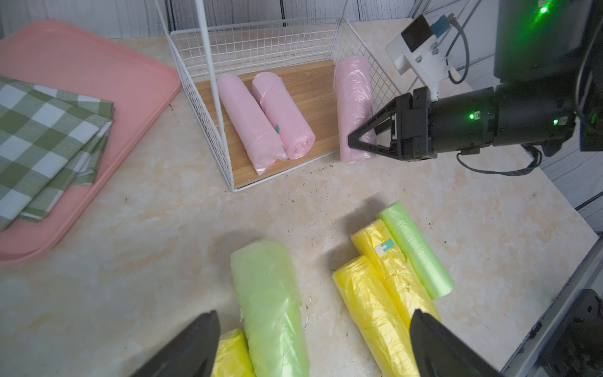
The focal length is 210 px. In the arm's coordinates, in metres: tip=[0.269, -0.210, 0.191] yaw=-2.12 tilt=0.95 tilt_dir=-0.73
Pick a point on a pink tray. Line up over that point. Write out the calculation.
Pink tray: pixel (111, 69)
Where the gripper would land: (276, 315)
Error right in the image ≈ -0.261 m
Error up in the image ≈ 0.306 m
Image right, in the arm's axes = (cos(yaw), sin(yaw)) = (cos(-2.12), sin(-2.12)) = (-0.522, -0.853)
Image up, in the arm's axes = (-sin(yaw), cos(yaw)) = (0.853, -0.522)
Move = error right × image right + error up × image up = -0.261 × (-0.522, -0.853) + 0.306 × (0.853, -0.522) = (0.397, 0.063) m
New position = tip + move = (0.269, -0.210) + (0.397, 0.063) = (0.666, -0.147) m
Distance to move = √(0.397² + 0.063²) = 0.402 m
Already lined up (within 0.02 m)? 0.402 ≥ 0.02, so no
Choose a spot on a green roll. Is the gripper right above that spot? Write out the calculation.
Green roll: pixel (432, 274)
Where the gripper would land: (276, 315)
Error right in the image ≈ 0.197 m
Error up in the image ≈ 0.044 m
Image right, in the arm's axes = (cos(yaw), sin(yaw)) = (cos(-2.12), sin(-2.12)) = (-0.522, -0.853)
Image up, in the arm's axes = (-sin(yaw), cos(yaw)) = (0.853, -0.522)
Move = error right × image right + error up × image up = 0.197 × (-0.522, -0.853) + 0.044 × (0.853, -0.522) = (-0.065, -0.191) m
New position = tip + move = (0.269, -0.210) + (-0.065, -0.191) = (0.204, -0.401) m
Distance to move = √((-0.065)² + (-0.191)²) = 0.202 m
Lined up (within 0.02 m)? 0.202 ≥ 0.02, so no
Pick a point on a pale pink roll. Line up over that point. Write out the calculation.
Pale pink roll: pixel (287, 121)
Where the gripper would land: (276, 315)
Error right in the image ≈ -0.001 m
Error up in the image ≈ 0.226 m
Image right, in the arm's axes = (cos(yaw), sin(yaw)) = (cos(-2.12), sin(-2.12)) = (-0.522, -0.853)
Image up, in the arm's axes = (-sin(yaw), cos(yaw)) = (0.853, -0.522)
Move = error right × image right + error up × image up = -0.001 × (-0.522, -0.853) + 0.226 × (0.853, -0.522) = (0.193, -0.117) m
New position = tip + move = (0.269, -0.210) + (0.193, -0.117) = (0.462, -0.327) m
Distance to move = √(0.193² + (-0.117)²) = 0.226 m
Already lined up (within 0.02 m)? 0.226 ≥ 0.02, so no
